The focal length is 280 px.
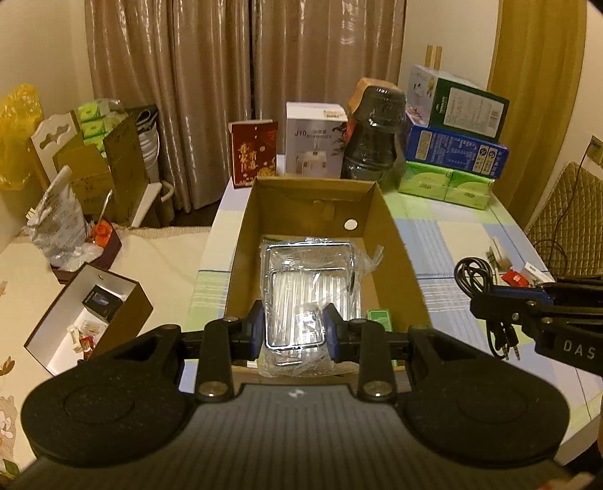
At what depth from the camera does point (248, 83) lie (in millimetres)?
1351

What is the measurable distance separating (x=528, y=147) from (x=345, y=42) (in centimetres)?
103.4

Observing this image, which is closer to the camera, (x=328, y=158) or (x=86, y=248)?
(x=328, y=158)

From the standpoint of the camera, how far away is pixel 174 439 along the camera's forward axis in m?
0.04

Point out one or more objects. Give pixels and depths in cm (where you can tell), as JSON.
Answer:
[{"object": "quilted olive cover", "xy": [569, 216]}, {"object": "box", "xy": [400, 264], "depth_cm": 35.5}, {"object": "yellow plastic bag", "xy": [17, 132]}, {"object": "table", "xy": [464, 241], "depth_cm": 56.0}]

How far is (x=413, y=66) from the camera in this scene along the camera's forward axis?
0.65 metres

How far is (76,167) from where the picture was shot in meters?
0.81

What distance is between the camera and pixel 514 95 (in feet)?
2.03

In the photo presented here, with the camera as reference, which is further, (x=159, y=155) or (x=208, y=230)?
(x=159, y=155)

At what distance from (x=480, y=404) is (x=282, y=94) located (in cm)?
165.5

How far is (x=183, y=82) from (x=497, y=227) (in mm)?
1580

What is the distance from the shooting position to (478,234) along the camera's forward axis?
0.58 m

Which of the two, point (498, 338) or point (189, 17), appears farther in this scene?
point (189, 17)

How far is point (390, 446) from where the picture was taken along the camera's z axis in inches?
1.63

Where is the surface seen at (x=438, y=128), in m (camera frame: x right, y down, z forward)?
(0.331, -0.259, 0.559)

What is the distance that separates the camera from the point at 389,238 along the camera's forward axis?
0.40 meters

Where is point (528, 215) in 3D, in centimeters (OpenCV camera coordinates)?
(105.3, -11.2, 94.6)

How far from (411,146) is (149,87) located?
1.48 meters
